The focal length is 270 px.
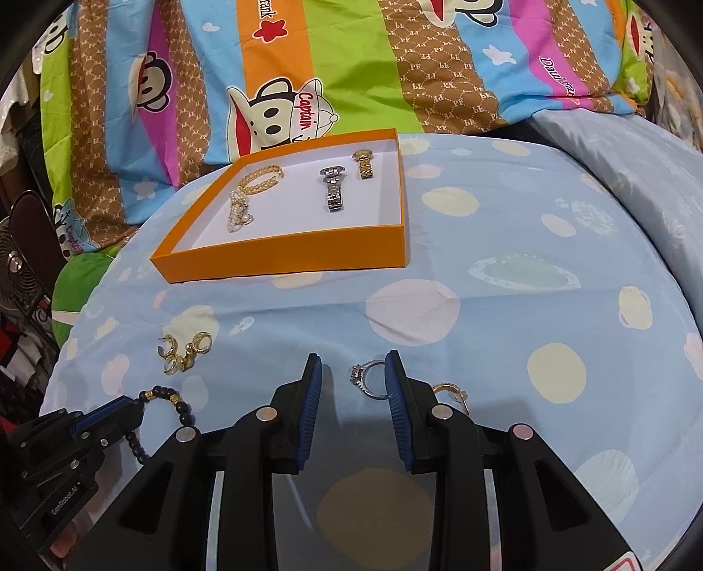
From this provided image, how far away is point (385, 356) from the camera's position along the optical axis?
0.428ft

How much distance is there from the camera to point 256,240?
16.2 centimetres

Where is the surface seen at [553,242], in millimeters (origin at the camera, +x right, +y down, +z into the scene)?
(144, -38, 155)

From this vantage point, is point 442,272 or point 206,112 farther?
point 206,112

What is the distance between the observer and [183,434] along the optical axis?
0.062m

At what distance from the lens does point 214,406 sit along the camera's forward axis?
0.424ft

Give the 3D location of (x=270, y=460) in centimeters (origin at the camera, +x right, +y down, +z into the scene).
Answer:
(-2.3, 4.6, 6.4)

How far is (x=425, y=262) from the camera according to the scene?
165 millimetres

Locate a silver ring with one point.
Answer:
(367, 380)

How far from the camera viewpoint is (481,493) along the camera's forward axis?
4.5 cm

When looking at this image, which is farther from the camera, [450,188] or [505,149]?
[505,149]

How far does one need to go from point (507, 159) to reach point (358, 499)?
0.334m

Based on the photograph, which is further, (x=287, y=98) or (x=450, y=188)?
(x=287, y=98)

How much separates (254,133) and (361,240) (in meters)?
0.413

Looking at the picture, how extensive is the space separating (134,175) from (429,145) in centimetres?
62.8

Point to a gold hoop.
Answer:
(451, 391)

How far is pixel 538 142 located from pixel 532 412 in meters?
0.420

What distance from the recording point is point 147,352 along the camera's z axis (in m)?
0.166

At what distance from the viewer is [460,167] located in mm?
242
